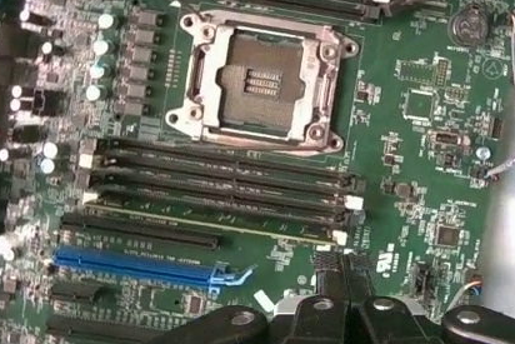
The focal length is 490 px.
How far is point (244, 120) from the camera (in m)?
0.282
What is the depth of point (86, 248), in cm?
28.3
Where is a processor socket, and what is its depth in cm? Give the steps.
Location: (261, 83)
Opposite edges: (188, 72), (334, 94)
Size in the image = sqrt((334 - 188)^2 + (94 - 72)^2) = 148 px
True size ≈ 8.4 cm
Depth = focal length * true size / size in the image = 490 * 8.4 / 148 = 27.8 cm
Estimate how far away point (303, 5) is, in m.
0.282
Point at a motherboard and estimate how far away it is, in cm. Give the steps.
Location: (225, 114)
Opposite edges: (3, 144), (488, 199)
Size in the image = sqrt((488 - 3)^2 + (199 - 144)^2) = 488 px
True size ≈ 28.4 cm
Depth = focal length * true size / size in the image = 490 * 28.4 / 488 = 28.5 cm
